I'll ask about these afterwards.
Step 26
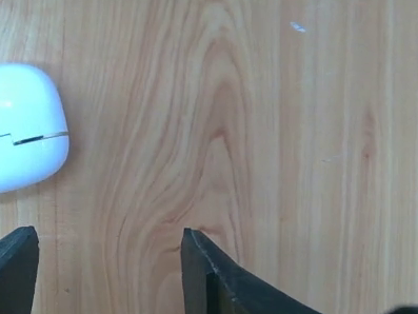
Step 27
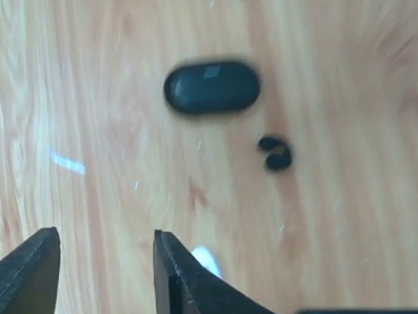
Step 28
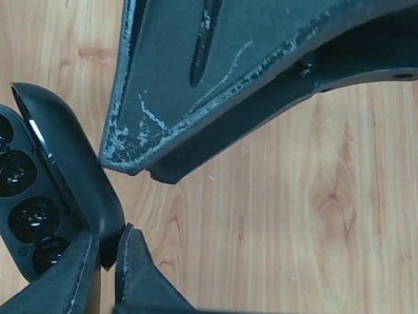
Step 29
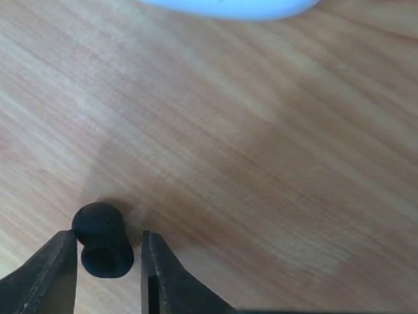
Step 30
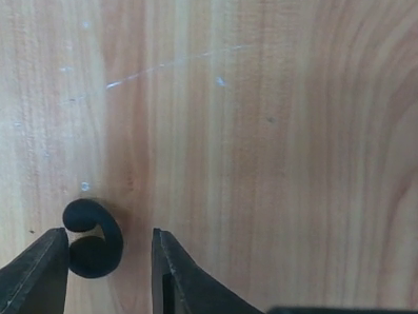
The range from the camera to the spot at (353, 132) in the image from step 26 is 8 in.
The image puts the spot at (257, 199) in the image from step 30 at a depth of 6 in.
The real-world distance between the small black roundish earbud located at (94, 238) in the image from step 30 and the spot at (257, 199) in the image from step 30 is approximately 2 in.
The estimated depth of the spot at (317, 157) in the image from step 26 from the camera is 8 in.
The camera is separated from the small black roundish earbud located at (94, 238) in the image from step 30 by 6 in.
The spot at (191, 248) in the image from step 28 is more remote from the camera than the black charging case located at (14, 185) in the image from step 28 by 11 in.
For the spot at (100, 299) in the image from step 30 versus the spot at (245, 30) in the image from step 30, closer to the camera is the spot at (245, 30) in the image from step 30.
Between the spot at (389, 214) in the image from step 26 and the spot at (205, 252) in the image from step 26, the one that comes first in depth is the spot at (205, 252) in the image from step 26.
